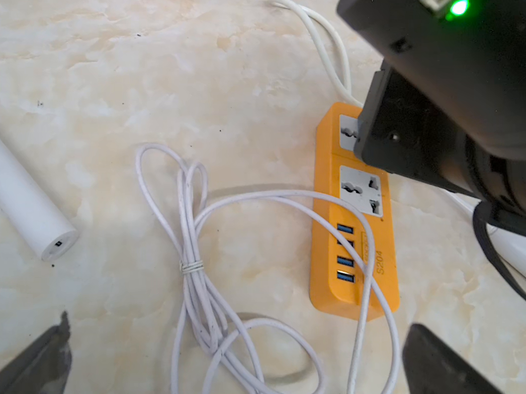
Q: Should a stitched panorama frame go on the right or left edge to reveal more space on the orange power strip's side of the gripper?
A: Right.
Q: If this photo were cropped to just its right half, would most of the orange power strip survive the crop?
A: Yes.
